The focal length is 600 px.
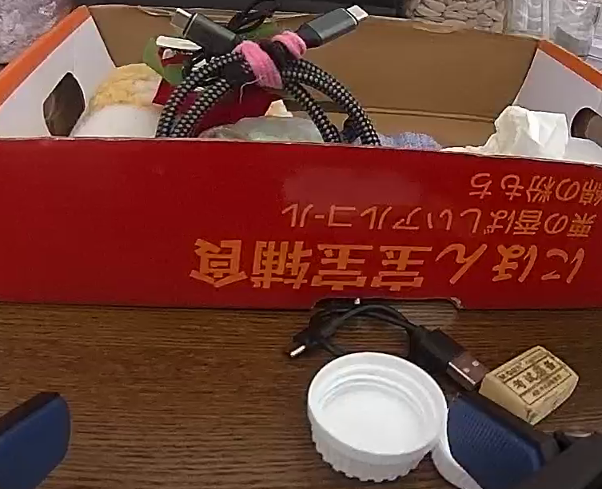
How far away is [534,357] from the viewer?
0.649 ft

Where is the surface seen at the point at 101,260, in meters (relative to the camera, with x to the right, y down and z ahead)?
(-0.070, 0.005, 0.204)

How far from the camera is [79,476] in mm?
154

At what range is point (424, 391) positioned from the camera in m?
0.175

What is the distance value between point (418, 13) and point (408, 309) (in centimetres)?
35.2

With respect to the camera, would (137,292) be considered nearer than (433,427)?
No

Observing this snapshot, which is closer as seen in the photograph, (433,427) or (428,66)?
(433,427)

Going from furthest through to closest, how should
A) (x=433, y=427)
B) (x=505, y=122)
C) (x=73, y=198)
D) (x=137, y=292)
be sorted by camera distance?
1. (x=505, y=122)
2. (x=137, y=292)
3. (x=73, y=198)
4. (x=433, y=427)

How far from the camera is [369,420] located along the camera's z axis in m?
0.165

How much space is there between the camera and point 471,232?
0.210 metres

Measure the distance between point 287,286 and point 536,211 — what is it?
0.315 ft

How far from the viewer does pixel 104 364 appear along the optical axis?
19.3 cm

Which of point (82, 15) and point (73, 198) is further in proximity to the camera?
point (82, 15)

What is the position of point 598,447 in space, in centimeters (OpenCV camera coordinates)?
(5.0, 3.4, 8.7)

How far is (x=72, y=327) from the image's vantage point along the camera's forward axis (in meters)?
0.207

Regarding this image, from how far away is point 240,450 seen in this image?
0.559ft

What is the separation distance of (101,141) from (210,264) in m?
0.059

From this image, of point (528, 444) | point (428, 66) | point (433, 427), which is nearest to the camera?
point (528, 444)

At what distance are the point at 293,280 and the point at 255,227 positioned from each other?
0.028 metres

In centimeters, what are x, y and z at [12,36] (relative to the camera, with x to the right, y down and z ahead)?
(-25.6, -18.8, 46.7)

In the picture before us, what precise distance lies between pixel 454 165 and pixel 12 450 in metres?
0.155

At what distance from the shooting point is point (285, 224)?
7.90 inches

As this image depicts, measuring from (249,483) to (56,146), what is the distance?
4.66 inches
